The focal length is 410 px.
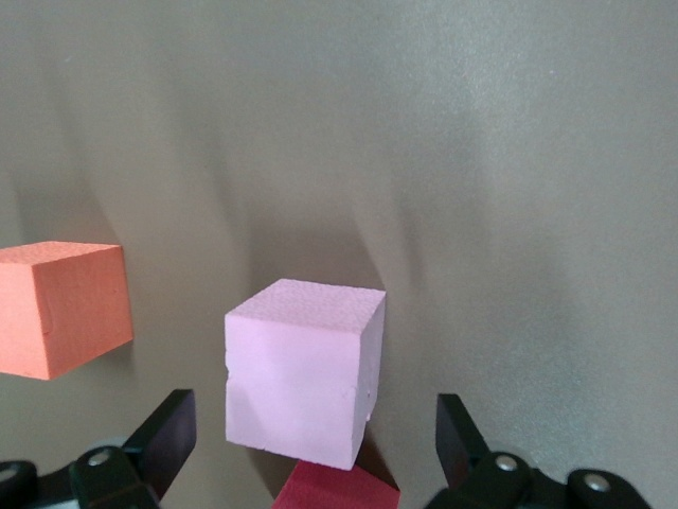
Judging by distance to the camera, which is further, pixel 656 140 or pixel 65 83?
pixel 65 83

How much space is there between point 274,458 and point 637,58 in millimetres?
278

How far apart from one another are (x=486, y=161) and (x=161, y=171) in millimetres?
177

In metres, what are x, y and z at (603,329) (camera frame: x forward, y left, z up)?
(0.190, -0.122, -0.033)

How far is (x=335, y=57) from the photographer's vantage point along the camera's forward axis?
197 mm

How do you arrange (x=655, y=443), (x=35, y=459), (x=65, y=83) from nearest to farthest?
(x=655, y=443) < (x=65, y=83) < (x=35, y=459)

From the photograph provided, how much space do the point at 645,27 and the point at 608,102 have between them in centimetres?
2.9

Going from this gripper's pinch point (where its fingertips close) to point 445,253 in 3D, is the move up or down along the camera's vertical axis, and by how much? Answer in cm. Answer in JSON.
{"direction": "up", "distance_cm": 6.5}

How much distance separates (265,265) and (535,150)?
0.483 feet

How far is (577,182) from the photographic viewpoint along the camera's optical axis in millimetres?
180

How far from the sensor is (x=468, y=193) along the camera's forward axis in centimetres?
19.3

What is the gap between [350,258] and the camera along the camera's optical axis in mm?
216

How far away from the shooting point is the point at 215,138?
222mm

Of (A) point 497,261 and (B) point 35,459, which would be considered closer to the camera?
(A) point 497,261

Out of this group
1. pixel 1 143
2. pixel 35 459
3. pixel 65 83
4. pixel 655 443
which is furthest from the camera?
pixel 35 459

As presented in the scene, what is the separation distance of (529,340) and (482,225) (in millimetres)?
61

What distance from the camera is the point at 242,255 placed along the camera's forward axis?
0.762 ft

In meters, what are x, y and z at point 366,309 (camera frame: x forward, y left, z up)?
(0.189, -0.011, -0.023)

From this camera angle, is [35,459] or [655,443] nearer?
[655,443]

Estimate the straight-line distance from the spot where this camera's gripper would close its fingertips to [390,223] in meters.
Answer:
0.097

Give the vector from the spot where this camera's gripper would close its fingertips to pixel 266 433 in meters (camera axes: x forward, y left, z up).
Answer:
(0.013, 0.023, -0.013)

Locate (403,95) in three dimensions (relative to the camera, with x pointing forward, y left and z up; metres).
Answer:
(0.192, -0.029, 0.077)

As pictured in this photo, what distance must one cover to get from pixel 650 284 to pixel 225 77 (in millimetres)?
228

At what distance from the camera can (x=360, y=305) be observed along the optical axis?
193 millimetres

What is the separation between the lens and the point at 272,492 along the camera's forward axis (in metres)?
0.262

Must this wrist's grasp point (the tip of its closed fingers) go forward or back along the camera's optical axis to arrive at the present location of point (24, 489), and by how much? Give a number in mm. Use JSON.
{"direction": "back", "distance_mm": 69}

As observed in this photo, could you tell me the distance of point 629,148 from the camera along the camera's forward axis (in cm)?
17.3
